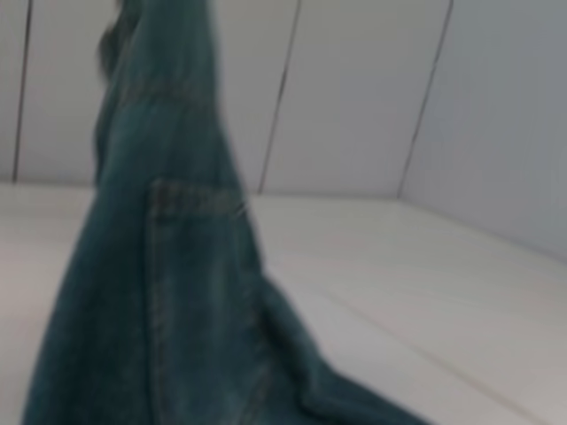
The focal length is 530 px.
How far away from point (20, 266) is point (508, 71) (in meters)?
0.808

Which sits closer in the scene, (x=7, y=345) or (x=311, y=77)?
(x=7, y=345)

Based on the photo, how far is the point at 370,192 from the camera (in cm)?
101.9

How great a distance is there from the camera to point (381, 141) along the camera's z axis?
990mm

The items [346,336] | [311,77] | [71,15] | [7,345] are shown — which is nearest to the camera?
[7,345]

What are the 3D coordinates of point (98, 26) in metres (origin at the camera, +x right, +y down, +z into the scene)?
(-0.234, -0.231, 0.666)

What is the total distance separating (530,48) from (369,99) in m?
0.270

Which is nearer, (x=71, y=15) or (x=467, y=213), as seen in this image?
(x=71, y=15)

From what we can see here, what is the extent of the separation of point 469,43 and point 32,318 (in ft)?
2.766

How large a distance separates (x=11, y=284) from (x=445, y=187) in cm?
78.7

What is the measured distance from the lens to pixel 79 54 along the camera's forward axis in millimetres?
669

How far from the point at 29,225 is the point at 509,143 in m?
0.761

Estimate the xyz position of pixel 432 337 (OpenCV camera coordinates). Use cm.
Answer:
(13.4, 11.6, 50.5)

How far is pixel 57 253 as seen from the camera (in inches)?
19.51

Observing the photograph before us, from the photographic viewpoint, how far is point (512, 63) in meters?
0.911

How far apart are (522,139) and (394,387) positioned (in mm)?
667

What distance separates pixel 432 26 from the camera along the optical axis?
3.148 feet

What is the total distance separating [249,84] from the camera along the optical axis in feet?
2.594

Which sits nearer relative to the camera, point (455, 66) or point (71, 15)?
point (71, 15)

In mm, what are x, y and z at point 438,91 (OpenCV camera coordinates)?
(275, -226, 998)

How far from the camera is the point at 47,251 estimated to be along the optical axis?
0.493m

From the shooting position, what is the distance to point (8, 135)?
0.653m

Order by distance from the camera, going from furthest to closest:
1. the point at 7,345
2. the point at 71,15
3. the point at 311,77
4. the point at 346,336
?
1. the point at 311,77
2. the point at 71,15
3. the point at 346,336
4. the point at 7,345
